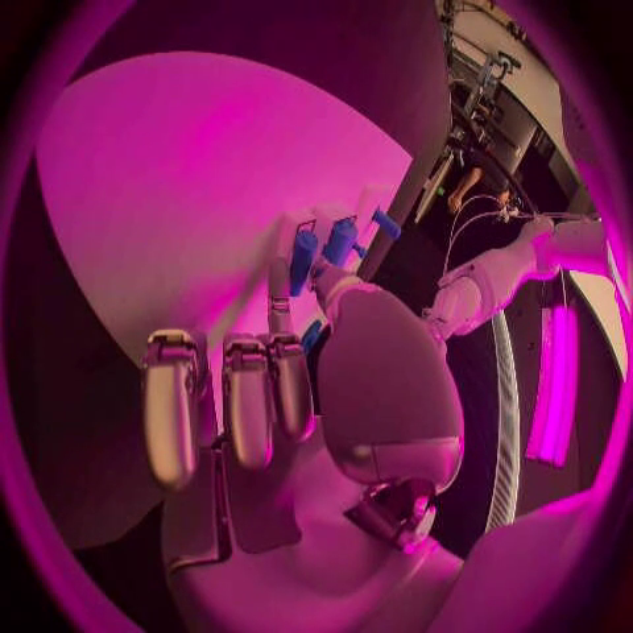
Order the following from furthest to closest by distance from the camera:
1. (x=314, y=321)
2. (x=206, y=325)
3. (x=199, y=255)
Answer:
(x=314, y=321) > (x=206, y=325) > (x=199, y=255)

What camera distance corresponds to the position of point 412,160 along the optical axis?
0.787ft

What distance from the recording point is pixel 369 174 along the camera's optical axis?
0.163 meters

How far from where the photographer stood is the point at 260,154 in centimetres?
7.3

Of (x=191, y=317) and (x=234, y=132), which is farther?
(x=191, y=317)

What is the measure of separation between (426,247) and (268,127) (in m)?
1.943

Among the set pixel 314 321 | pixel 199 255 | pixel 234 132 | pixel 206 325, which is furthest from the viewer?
pixel 314 321

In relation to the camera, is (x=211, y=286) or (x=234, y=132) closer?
(x=234, y=132)

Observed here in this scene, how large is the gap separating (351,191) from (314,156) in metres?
0.072

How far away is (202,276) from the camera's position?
8.8 cm

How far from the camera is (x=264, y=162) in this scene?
7.7 cm

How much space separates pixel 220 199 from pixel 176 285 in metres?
0.042

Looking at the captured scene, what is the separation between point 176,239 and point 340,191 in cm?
13.5

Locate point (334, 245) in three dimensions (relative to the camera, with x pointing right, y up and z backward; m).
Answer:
(0.018, 0.046, -0.142)

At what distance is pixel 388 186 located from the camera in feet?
0.731

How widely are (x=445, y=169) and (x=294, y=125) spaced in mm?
1742

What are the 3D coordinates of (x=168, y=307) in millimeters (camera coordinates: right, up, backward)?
(-78, 3, -78)

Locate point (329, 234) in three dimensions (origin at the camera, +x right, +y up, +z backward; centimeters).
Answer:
(1.3, 5.2, -13.7)

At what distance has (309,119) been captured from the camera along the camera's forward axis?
77 mm

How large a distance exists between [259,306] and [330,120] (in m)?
0.130

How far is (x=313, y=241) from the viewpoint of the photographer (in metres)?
0.112

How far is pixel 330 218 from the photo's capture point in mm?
128
